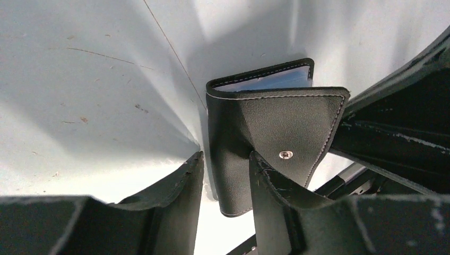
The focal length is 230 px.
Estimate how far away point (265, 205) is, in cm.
8.5
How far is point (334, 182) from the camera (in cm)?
25.9
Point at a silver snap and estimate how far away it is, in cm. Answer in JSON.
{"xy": [286, 154], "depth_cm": 14.9}
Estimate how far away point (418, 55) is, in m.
0.121
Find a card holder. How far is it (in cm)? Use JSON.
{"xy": [277, 120], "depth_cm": 13.1}
